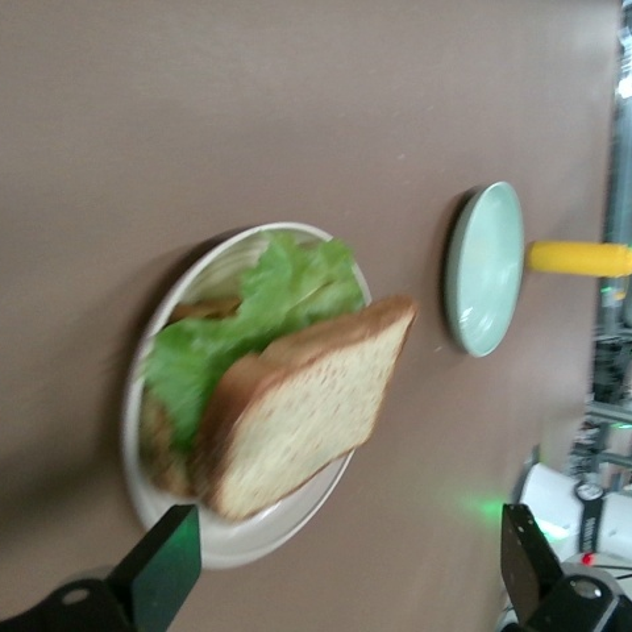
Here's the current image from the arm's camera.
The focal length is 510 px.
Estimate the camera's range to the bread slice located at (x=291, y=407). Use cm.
Its depth is about 25.4 cm.

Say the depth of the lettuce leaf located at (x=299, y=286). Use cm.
I'd say 29.3 cm.

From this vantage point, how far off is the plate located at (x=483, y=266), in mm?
Roughly 642 mm from the viewpoint.

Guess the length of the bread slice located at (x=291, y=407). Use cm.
I'd say 14.7 cm.

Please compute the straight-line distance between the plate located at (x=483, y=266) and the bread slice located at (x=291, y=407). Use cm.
That's roughly 43.8 cm.

